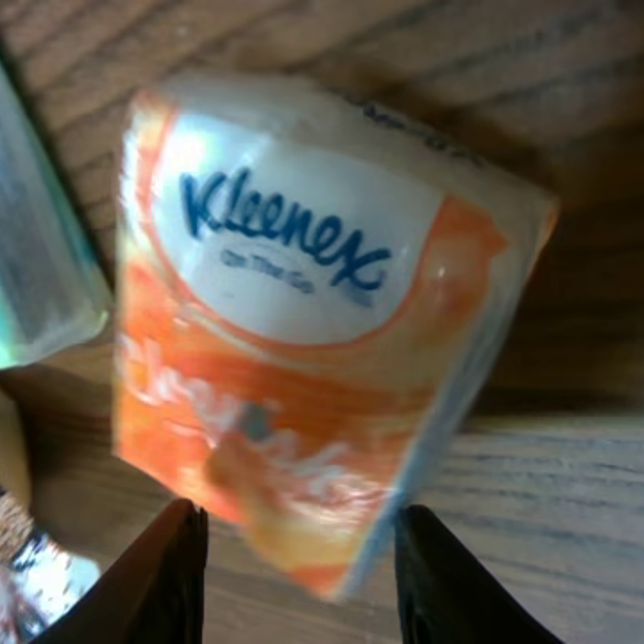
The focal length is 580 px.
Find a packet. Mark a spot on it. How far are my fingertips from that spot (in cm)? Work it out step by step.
Where the fingertips would meet: pixel (314, 532), depth ~ 9.5 cm
Packet: pixel (330, 240), depth ~ 6.6 cm
Ahead = object depth - fingertip depth = 6.6 - 9.5 = -2.9 cm
Right of the fingertips ~ 0.2 cm
Down from the fingertips ~ -4.4 cm
Distance = sqrt(ahead**2 + right**2 + down**2) = sqrt((-2.9)**2 + 0.2**2 + (-4.4)**2) = 5.3 cm
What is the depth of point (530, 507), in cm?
10.5
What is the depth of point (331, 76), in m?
0.085
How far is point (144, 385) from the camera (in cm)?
8.8
